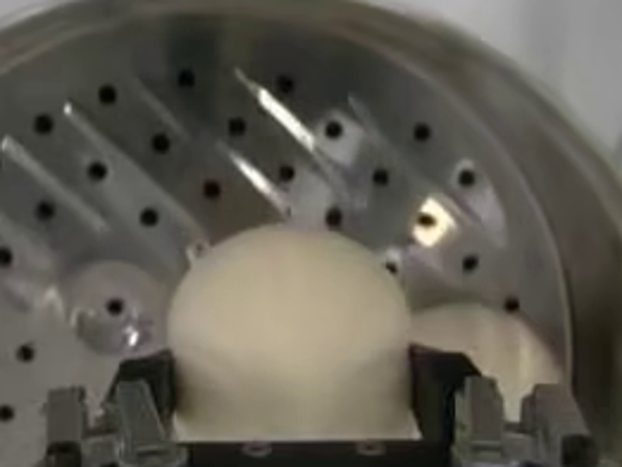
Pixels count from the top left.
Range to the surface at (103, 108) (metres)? 0.270 m
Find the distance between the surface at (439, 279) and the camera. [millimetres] 306 mm
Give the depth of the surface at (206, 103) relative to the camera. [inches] 10.8 in
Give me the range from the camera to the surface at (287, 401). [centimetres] 22.8 cm
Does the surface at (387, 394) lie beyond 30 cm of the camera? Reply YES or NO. NO
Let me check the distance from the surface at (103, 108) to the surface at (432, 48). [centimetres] 11.5 cm
